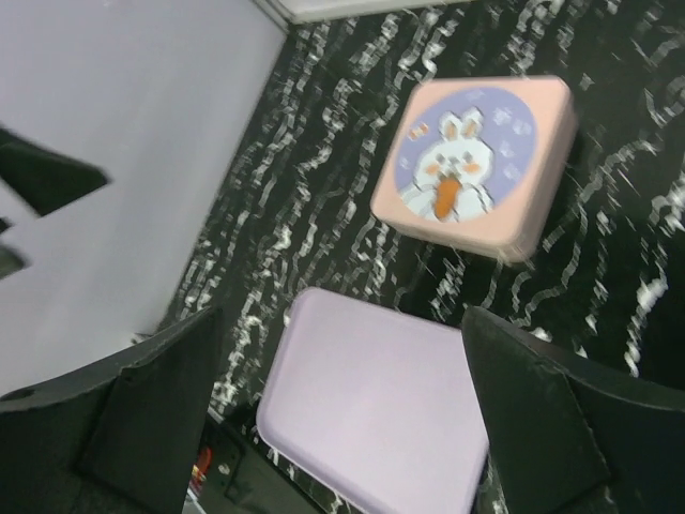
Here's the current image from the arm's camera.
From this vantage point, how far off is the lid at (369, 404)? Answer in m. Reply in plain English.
The lid at (369, 404) sits 0.50 metres from the camera.
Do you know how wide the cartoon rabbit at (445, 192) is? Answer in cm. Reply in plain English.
From the image, the width of the cartoon rabbit at (445, 192) is estimated at 8 centimetres.
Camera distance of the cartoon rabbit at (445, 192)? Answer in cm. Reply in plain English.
Along the camera's viewing axis, the cartoon rabbit at (445, 192) is 45 centimetres out.
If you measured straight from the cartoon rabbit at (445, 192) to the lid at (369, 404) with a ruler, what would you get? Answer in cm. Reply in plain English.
The estimated distance from the lid at (369, 404) to the cartoon rabbit at (445, 192) is 26 centimetres.
